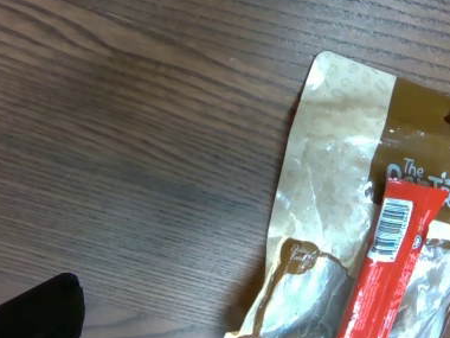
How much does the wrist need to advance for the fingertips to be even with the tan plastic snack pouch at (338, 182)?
Looks like 10.8 centimetres.
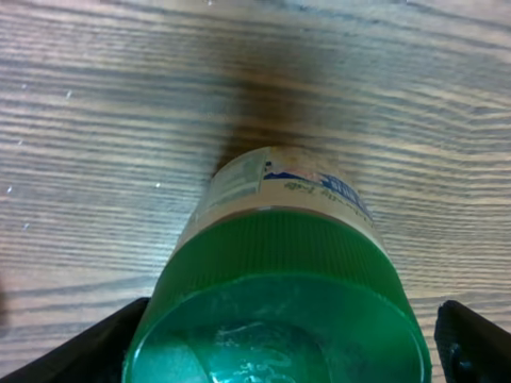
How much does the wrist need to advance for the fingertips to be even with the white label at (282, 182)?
Looks like 1.5 centimetres.
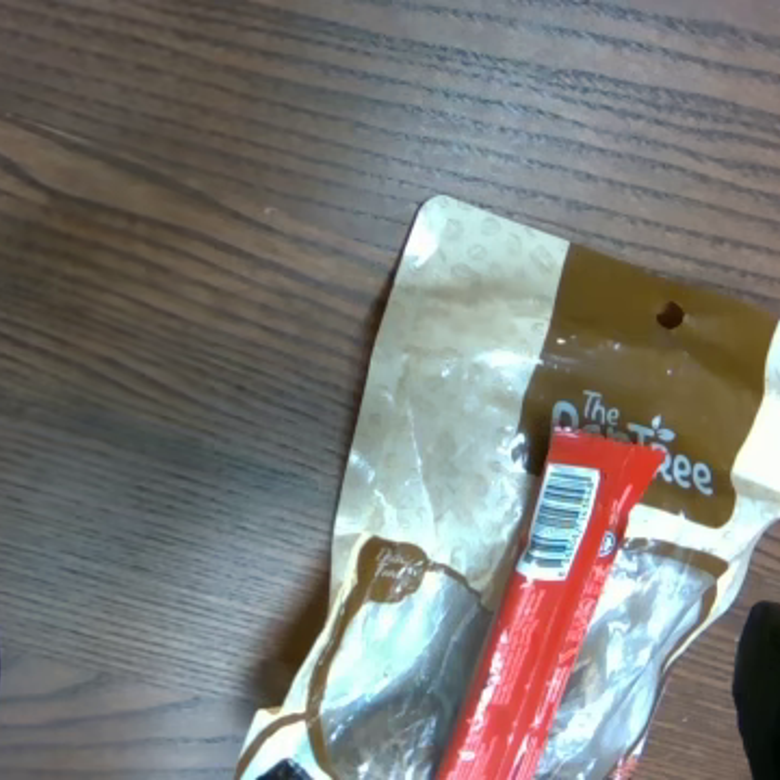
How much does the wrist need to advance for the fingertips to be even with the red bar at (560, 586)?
Looks like 8.0 centimetres.
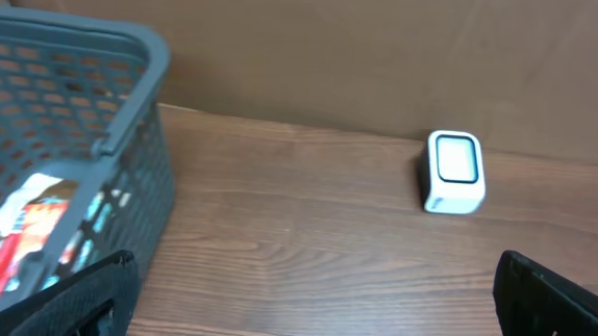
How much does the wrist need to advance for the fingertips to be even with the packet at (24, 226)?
Looks like 19.7 centimetres.
